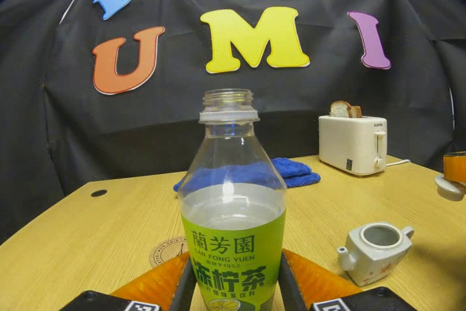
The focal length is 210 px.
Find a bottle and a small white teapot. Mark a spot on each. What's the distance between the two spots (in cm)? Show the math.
Bottle: pixel (232, 189), depth ≈ 8.8 cm
Small white teapot: pixel (373, 263), depth ≈ 12.1 cm
Difference in the image plane ≈ 13.5 cm
Depth difference = 12.1 - 8.8 = 3.3 cm
Distance = sqrt(difference in the image plane^2 + depth difference^2) = sqrt(13.5^2 + 3.3^2) = 13.9 cm
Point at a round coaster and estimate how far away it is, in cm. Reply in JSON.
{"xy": [172, 247], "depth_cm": 24.9}
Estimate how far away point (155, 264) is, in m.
0.212
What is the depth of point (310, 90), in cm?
57.4
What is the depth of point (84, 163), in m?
0.621
